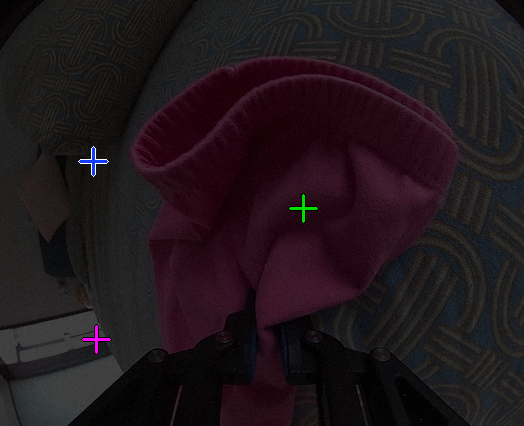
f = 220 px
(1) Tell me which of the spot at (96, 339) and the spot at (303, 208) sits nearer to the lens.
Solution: The spot at (303, 208) is in front.
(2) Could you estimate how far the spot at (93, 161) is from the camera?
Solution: Around 48 cm.
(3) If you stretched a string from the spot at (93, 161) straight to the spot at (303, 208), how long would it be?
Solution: approx 65 cm
